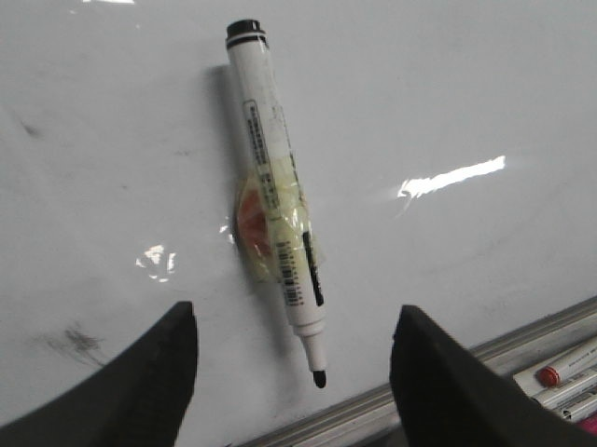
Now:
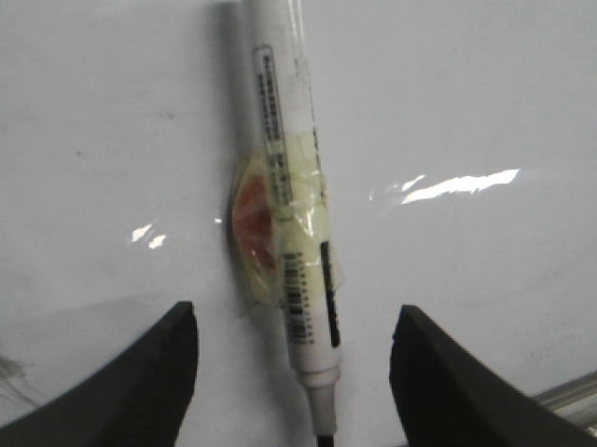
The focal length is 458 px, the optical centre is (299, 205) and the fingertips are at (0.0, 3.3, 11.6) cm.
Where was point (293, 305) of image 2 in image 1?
[286, 279]
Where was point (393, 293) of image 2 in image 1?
[366, 268]
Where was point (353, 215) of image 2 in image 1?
[330, 213]
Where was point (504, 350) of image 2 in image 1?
[461, 306]
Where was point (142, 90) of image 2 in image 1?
[165, 137]
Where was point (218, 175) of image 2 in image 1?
[225, 192]
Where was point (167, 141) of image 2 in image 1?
[185, 171]
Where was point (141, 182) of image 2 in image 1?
[169, 204]
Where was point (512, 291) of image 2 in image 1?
[464, 259]
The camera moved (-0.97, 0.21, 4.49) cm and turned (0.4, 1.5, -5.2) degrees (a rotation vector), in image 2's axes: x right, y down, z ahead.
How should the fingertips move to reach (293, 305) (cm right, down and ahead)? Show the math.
In image 1: (286, 279)
Lens distortion: small
Without the rotation = (286, 279) rotated by (-0.4, -1.5, 5.2) degrees = (267, 280)
Shift in x = 267 - 293 = -26 px
Pixels from centre = 267 - 299 = -32 px
Depth = (focal length * move right - pixels from centre * move ahead) / shift = (458 * (-0.97) - (-32) * 4.49) / (-26) = (-444.26 - (-143.68)) / (-26) = -300.58 / (-26) = 11.6 cm
Right of the camera = (x - centre x) * depth / focal length = (293 - 299) * 11.6 / 458 = -0.2 cm
Down from the camera = (y - centre y) * depth / focal length = (305 - 205) * 11.6 / 458 = 2.5 cm
From the fingertips = (right, down, depth) - fingertips = (-0.2, 2.5, 11.6) - (0.0, 3.3, 11.6) = (-0.2, -0.8, 0.0) cm
Between the fingers? yes
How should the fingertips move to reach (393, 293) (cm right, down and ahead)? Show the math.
In image 1: (366, 268)
Lens distortion: small
Without the rotation = (366, 268) rotated by (-0.4, -1.5, 5.2) degrees = (348, 276)
Shift in x = 348 - 393 = -45 px
Pixels from centre = 348 - 299 = 49 px
Depth = (focal length * move right - pixels from centre * move ahead) / shift = (458 * (-0.97) - 49 * 4.49) / (-45) = (-444.26 - 220.01) / (-45) = -664.27 / (-45) = 14.8 cm
Right of the camera = (x - centre x) * depth / focal length = (393 - 299) * 14.8 / 458 = 3.0 cm
Down from the camera = (y - centre y) * depth / focal length = (293 - 205) * 14.8 / 458 = 2.8 cm
From the fingertips = (right, down, depth) - fingertips = (3.0, 2.8, 14.8) - (0.0, 3.3, 11.6) = (3.0, -0.5, 3.2) cm
Between the fingers? no
